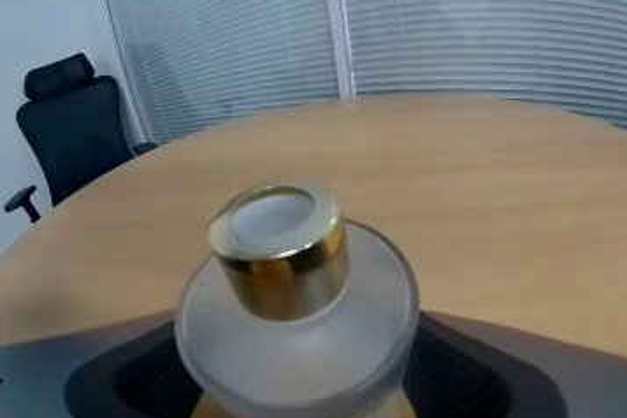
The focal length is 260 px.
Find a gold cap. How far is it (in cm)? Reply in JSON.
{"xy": [278, 241], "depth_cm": 5.6}
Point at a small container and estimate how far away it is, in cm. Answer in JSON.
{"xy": [297, 318], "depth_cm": 6.3}
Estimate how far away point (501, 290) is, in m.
0.127
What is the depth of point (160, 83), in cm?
108.0
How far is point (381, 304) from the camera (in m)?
0.069
